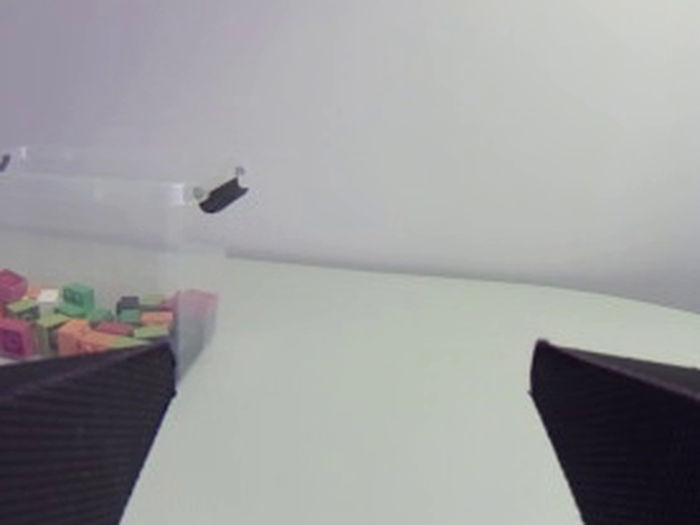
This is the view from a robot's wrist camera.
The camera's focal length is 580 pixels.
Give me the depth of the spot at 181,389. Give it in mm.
469 millimeters
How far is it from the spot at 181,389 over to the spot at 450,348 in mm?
269 millimeters
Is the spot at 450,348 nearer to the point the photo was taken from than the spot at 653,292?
Yes
